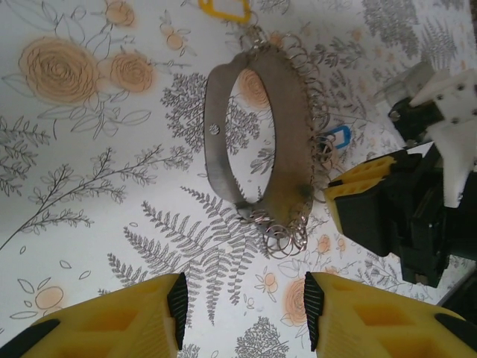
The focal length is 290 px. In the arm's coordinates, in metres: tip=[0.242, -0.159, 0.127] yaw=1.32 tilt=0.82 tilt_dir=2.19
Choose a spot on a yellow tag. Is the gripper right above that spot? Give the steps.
Yellow tag: at (241, 13)
Spot straight below the gripper: (144, 255)
Error right in the picture ≈ 0.074 m
Error up in the picture ≈ 0.200 m
Picture right, in the arm's axes = (cos(yaw), sin(yaw)) = (cos(1.32), sin(1.32)) = (0.248, 0.969)
Picture up, in the arm's axes = (-sin(yaw), cos(yaw)) = (-0.969, 0.248)
Move = error right × picture right + error up × picture up = 0.074 × (0.248, 0.969) + 0.200 × (-0.969, 0.248) = (-0.175, 0.121) m
New position = tip + move = (0.242, -0.159) + (-0.175, 0.121) = (0.067, -0.038) m
Length of the move = √((-0.175)² + 0.121²) = 0.213 m
Lined up (within 0.02 m)? 0.213 ≥ 0.02, so no
